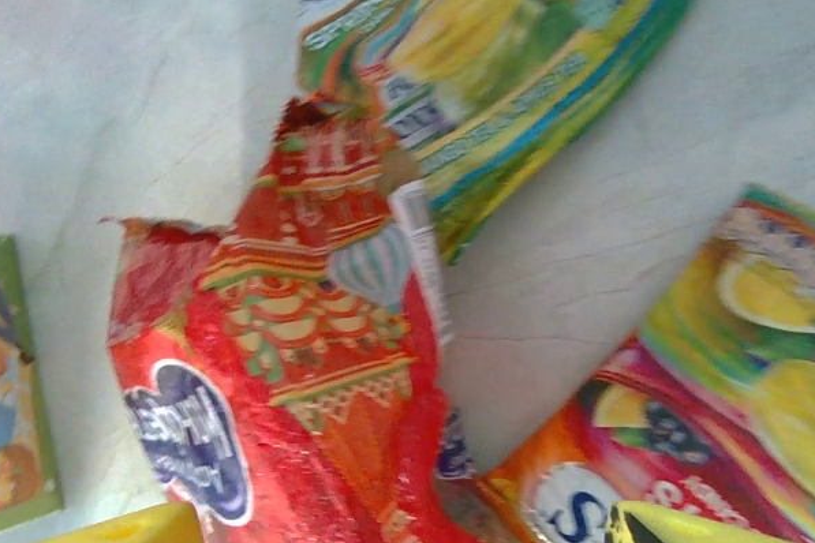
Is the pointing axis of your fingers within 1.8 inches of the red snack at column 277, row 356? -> Yes.
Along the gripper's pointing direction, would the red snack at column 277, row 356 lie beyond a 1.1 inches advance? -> Yes.
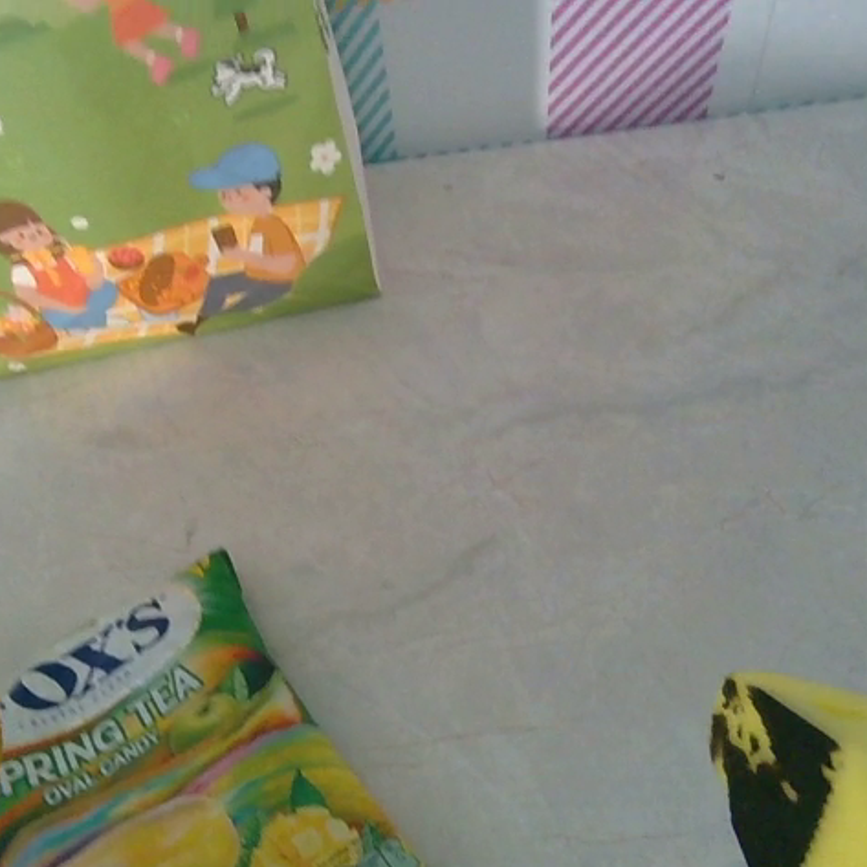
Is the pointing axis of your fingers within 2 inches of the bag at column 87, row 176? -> No.
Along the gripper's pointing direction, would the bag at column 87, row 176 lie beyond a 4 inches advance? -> Yes.
